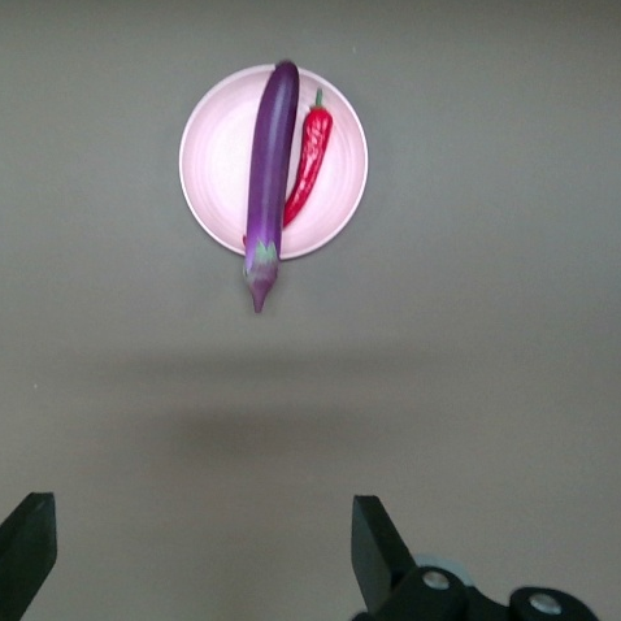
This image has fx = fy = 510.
Input: Which direction, left or right, aligns the end effector with the chili pepper?
Output: right
Input: Are the gripper fingertips closer than 200 millimeters to the pink plate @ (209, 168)? Yes or no?
Output: no
Input: By how much should the gripper move forward to bring its tips level with the eggplant?
Output: 342 millimeters
Input: Forward distance along the tool axis, fingertips to the chili pepper?
Output: 375 millimeters
Input: Need to align with the eggplant: what's my horizontal and vertical correction?
Output: right: 43 millimeters, up: 176 millimeters
